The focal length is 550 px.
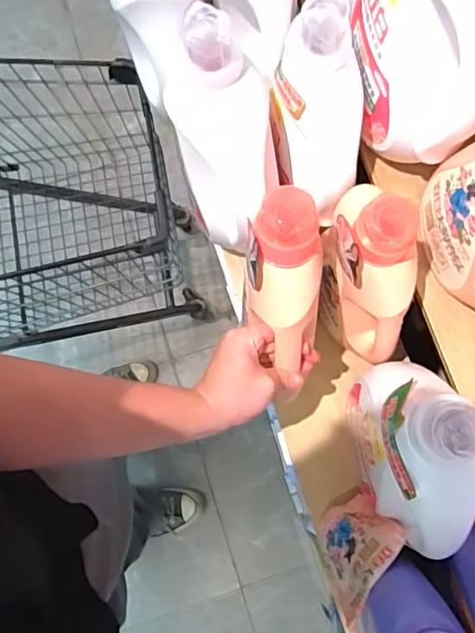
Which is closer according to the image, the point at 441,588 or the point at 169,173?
the point at 441,588

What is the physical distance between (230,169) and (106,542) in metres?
0.477

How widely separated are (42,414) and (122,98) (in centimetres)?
73.5

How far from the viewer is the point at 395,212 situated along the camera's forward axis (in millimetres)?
506

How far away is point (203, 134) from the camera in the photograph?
623mm

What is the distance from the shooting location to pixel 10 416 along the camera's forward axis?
0.429 m

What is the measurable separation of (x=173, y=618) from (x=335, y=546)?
2.990 ft

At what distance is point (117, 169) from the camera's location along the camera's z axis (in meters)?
1.237

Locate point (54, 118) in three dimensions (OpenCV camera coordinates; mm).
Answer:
(-340, -370, 1054)

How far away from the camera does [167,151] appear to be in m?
1.762

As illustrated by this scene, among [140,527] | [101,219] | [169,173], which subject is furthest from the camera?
[169,173]

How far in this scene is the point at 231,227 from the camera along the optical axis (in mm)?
692

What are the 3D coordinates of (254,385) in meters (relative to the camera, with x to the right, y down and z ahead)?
(0.017, 0.067, 0.536)

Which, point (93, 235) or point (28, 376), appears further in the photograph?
point (93, 235)

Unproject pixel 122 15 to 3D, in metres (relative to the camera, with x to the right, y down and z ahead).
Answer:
(-0.132, -0.349, 0.648)

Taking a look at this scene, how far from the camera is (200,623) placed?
1.363 m

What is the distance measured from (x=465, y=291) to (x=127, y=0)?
49.7 cm

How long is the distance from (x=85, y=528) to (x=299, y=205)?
39.8 centimetres

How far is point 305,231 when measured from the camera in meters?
0.485

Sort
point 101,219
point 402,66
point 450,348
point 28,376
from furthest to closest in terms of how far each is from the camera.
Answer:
point 101,219
point 450,348
point 402,66
point 28,376

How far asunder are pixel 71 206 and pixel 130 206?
12.6 cm

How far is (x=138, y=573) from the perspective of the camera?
4.849 ft

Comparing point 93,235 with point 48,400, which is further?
point 93,235
